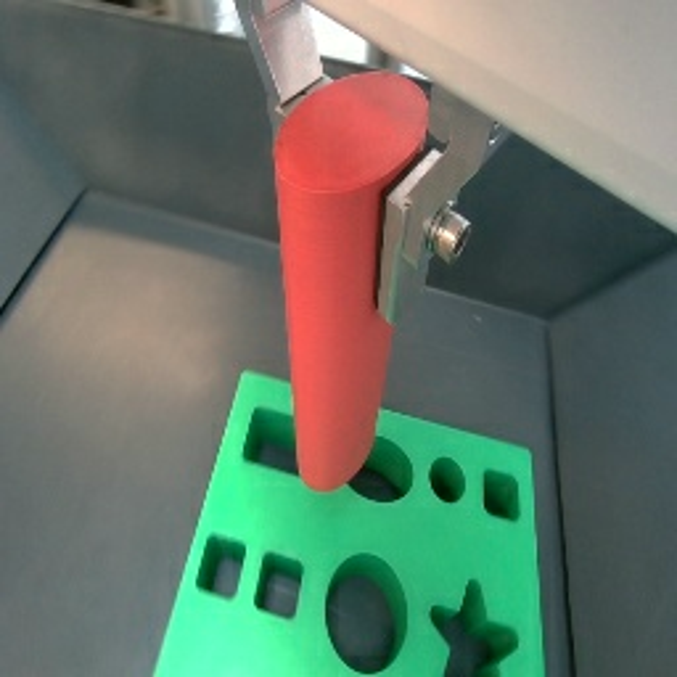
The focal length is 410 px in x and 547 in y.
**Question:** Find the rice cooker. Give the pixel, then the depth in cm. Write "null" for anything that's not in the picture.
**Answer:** null

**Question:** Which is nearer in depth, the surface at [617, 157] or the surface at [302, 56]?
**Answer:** surface at [617, 157]

